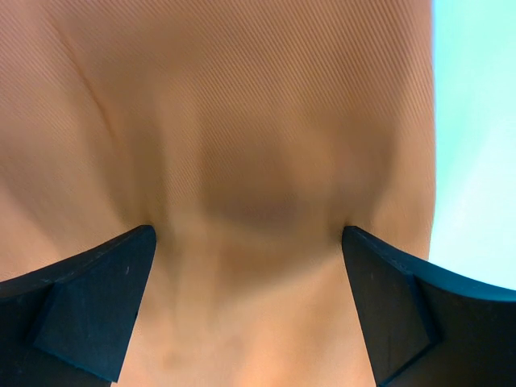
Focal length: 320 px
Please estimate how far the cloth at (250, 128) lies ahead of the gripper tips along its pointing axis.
0.8 inches.

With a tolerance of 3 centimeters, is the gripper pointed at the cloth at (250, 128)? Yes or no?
No.

